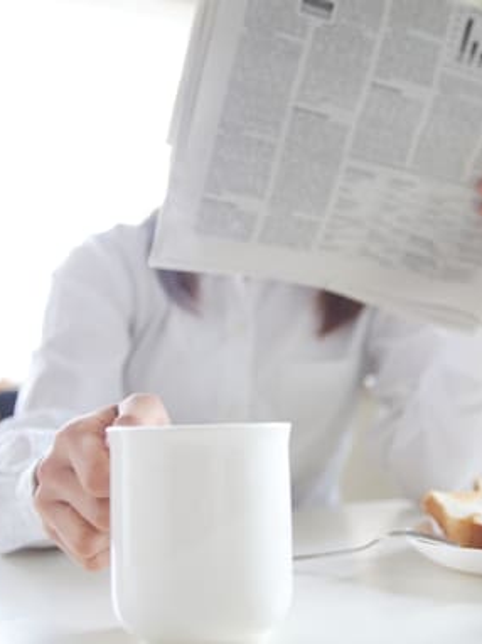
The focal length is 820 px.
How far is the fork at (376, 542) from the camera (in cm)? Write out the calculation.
Opposite edges: (293, 556), (444, 538)
Real size: about 12.6 cm
Size in pixels = sqrt((444 - 293)^2 + (556 - 538)^2) = 152 px
Distance = focal length * real size / size in pixels = 820 * 12.6 / 152 = 68.0 cm
